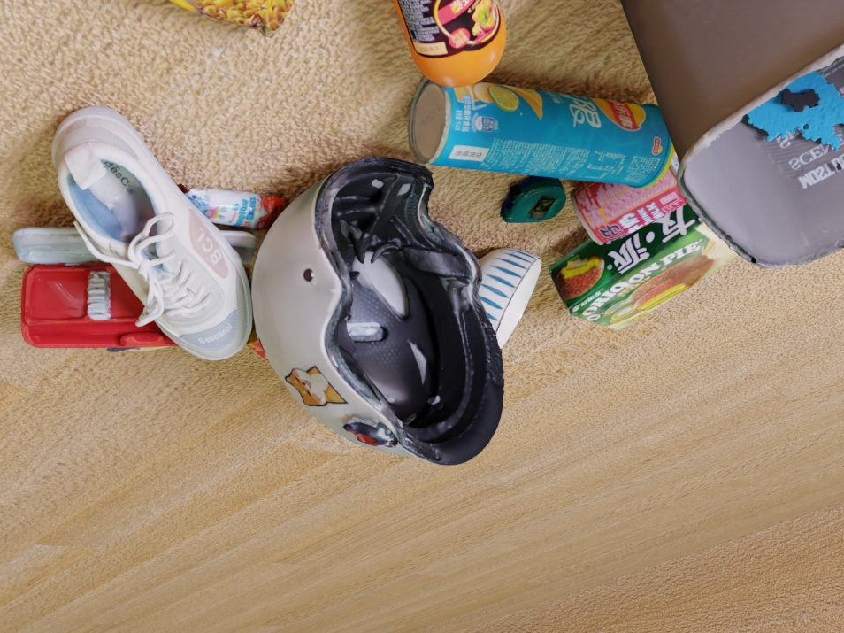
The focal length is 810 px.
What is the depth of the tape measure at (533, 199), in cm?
77.0
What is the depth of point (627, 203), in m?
0.717
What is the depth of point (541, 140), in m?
0.621
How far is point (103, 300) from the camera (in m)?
0.661
